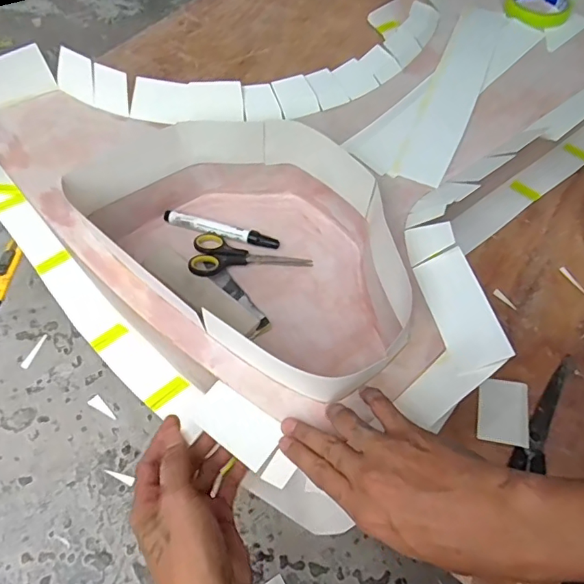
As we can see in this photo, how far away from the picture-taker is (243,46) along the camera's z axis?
85.7 cm

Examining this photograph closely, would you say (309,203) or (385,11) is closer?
(309,203)

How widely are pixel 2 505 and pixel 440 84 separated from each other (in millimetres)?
830

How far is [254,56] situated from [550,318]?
65.2cm

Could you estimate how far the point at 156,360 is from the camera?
569 millimetres

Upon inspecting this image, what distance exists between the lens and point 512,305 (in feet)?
1.971

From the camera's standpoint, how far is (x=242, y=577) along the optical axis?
1.167 ft

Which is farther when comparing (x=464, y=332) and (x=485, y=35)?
(x=485, y=35)

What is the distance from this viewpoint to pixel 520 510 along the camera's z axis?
0.278 meters

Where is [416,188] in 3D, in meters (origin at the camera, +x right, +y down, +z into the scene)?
(0.138, -0.115, 0.525)

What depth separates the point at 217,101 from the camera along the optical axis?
0.564 meters

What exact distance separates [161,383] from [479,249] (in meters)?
0.432

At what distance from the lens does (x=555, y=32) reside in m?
0.643

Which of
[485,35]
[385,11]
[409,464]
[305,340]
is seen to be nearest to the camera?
[409,464]

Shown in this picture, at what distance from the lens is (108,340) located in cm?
57.2

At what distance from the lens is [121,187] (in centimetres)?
52.8

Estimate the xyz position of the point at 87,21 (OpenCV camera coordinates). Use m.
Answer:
(-0.571, -0.759, 1.308)

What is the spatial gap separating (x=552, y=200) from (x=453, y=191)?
27.3 cm

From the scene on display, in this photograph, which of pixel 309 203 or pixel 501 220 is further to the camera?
pixel 501 220

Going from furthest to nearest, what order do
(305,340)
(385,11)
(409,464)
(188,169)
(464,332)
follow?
1. (385,11)
2. (188,169)
3. (305,340)
4. (464,332)
5. (409,464)

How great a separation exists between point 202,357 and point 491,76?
1.664 ft

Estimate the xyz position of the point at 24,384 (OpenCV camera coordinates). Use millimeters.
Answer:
(-431, 146, 808)

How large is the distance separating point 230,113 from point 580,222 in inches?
19.64
